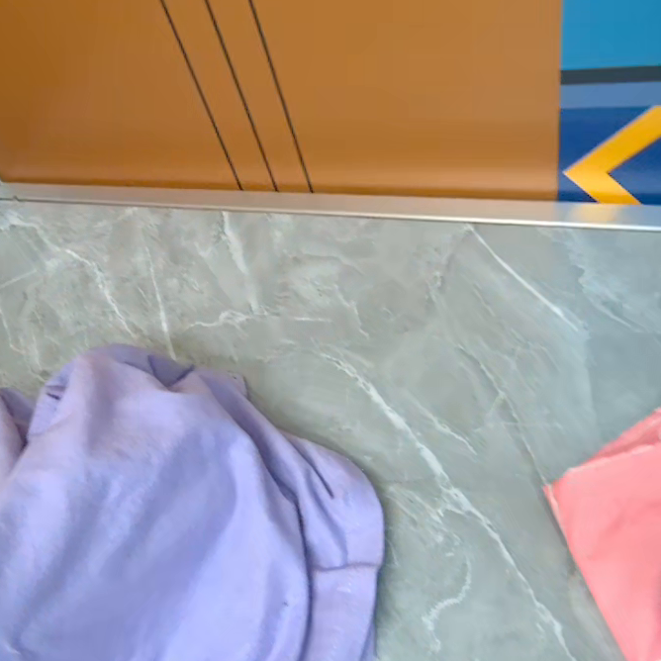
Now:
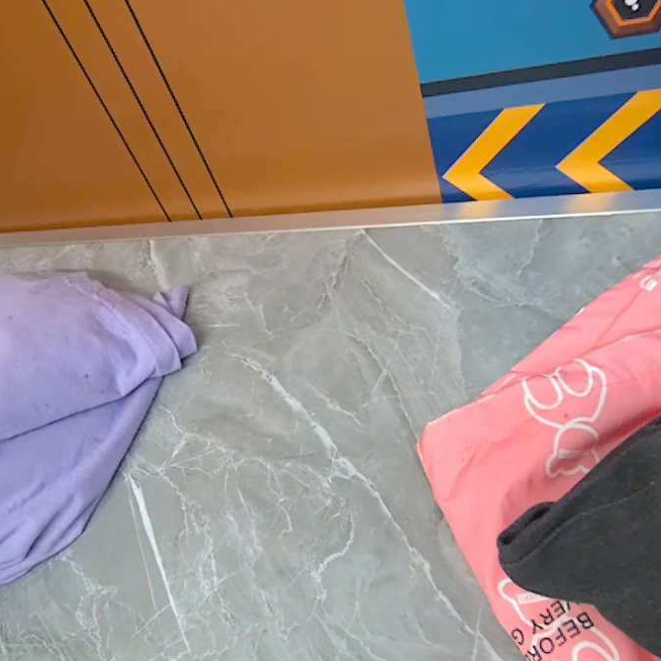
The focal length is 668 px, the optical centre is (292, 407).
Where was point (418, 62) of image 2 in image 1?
[564, 45]
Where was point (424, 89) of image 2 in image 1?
[565, 76]
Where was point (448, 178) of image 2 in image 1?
[570, 175]
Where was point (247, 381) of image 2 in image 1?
[341, 387]
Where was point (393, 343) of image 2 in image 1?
[510, 362]
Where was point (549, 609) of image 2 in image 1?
out of view
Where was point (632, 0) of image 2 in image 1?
out of view
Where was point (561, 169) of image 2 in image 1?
out of view
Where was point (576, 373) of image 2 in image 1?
out of view
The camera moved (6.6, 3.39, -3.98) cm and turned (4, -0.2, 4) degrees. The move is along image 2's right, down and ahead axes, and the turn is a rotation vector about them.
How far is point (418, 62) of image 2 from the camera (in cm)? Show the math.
In image 1: (564, 45)
Lens distortion: small, but non-square pixels can throw off triangulation
Depth by eye ≈ 45.6 cm
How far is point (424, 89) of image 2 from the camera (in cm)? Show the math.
In image 1: (565, 76)
Lens distortion: small, but non-square pixels can throw off triangulation
Depth by eye ≈ 47.1 cm
